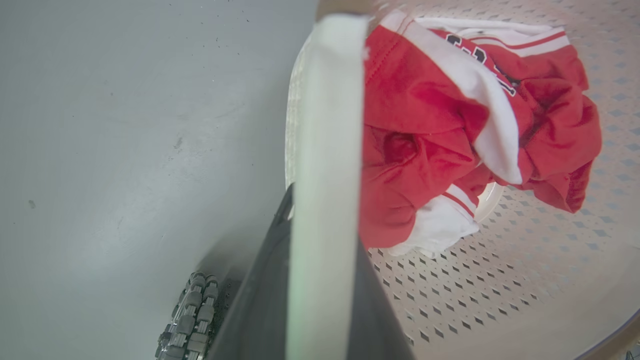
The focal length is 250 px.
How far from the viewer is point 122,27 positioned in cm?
35.2

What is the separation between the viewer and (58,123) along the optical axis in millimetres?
356

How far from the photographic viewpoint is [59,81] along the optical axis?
34.8 cm
